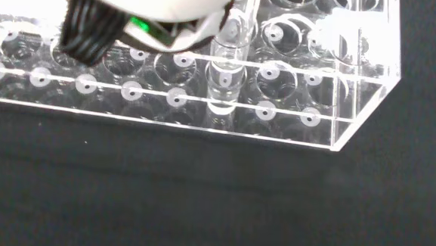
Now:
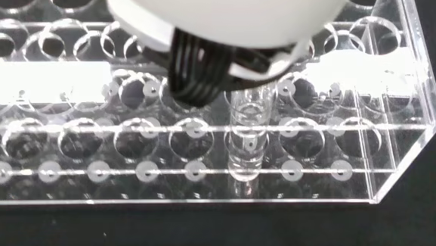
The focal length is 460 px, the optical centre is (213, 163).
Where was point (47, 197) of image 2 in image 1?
[36, 102]
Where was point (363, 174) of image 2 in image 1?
[329, 122]
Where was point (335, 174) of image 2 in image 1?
[303, 118]
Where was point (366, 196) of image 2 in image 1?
[329, 143]
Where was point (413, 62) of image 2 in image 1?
[386, 22]
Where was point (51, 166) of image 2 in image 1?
[42, 71]
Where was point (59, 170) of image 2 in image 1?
[49, 75]
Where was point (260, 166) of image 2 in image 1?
[236, 101]
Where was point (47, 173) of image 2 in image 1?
[37, 76]
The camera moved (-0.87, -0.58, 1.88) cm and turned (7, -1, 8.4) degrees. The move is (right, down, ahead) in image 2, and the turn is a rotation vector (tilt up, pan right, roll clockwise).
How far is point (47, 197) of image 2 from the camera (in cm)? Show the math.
In image 1: (36, 102)
Lens distortion: small
Corrected for the turn = (36, 102) rotated by (-7, 1, -8.4) degrees = (43, 184)
Shift in y = 184 − 197 = -13 px
Pixels from centre = 184 − 163 = 21 px
Depth = (focal length × move down − pixels from centre × move ahead) / shift = (460 × (-0.58) − 21 × 1.88) / (-13) = (-266.8 − 39.48) / (-13) = -306.28 / (-13) = 23.6 cm
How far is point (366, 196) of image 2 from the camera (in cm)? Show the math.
In image 1: (329, 143)
Lens distortion: small
Corrected for the turn = (329, 143) rotated by (-7, 1, -8.4) degrees = (337, 182)
Shift in x = 337 − 366 = -29 px
Pixels from centre = 337 − 213 = 124 px
Depth = (focal length × move right − pixels from centre × move ahead) / shift = (460 × (-0.87) − 124 × 1.88) / (-29) = (-400.2 − 233.12) / (-29) = -633.32 / (-29) = 21.8 cm
